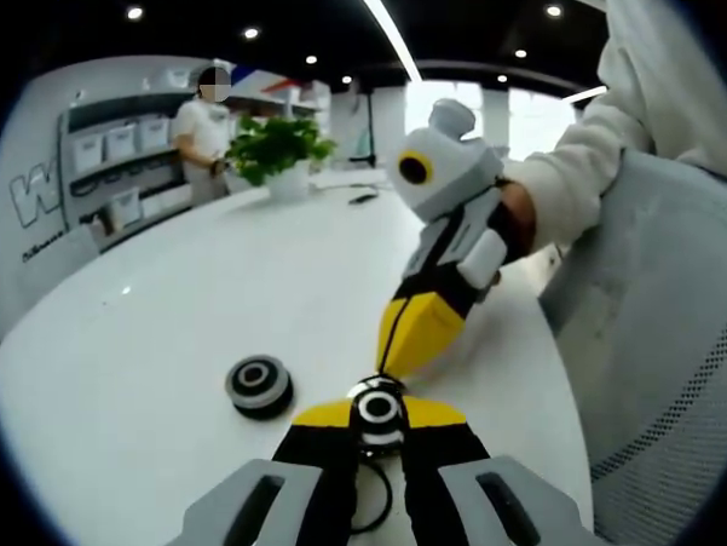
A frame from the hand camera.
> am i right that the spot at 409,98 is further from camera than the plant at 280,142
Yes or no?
yes
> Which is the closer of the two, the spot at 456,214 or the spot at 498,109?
the spot at 456,214
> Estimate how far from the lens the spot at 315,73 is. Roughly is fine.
~3.8 m
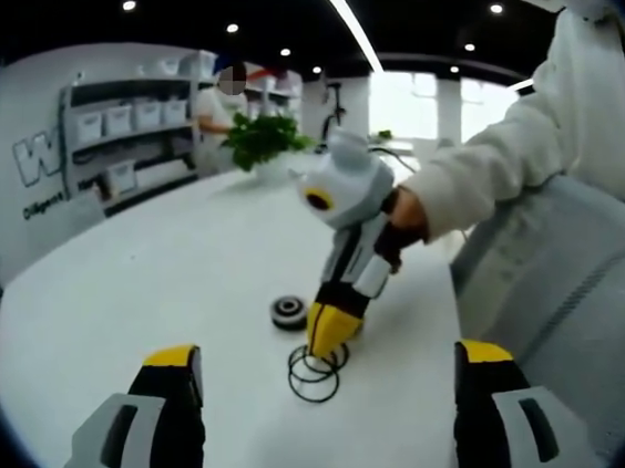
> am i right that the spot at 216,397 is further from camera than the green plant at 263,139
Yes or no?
no
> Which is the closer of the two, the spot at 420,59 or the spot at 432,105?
the spot at 420,59
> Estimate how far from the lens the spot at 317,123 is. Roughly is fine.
~5.0 m
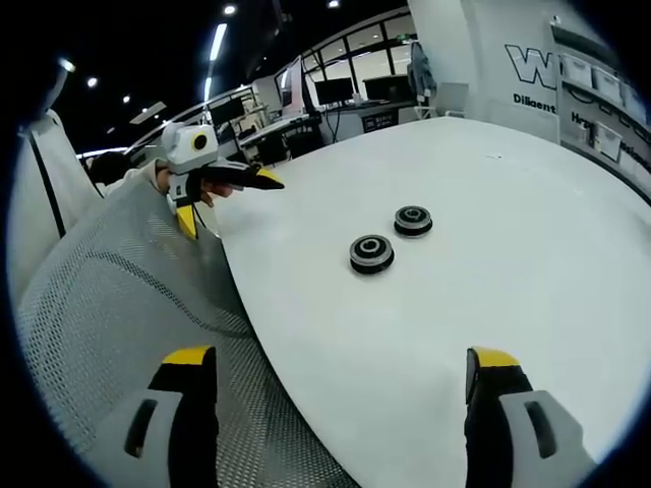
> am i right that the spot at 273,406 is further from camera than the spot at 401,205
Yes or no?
no
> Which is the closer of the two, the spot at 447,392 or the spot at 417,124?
the spot at 447,392
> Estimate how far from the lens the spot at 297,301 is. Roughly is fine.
~0.2 m
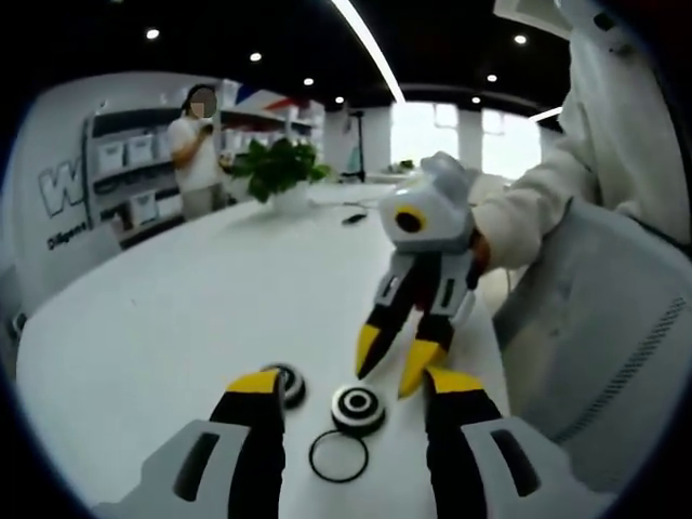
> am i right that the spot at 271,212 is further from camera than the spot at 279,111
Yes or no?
no
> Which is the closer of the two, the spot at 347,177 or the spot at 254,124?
the spot at 347,177
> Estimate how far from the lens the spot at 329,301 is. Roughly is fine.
~0.3 m
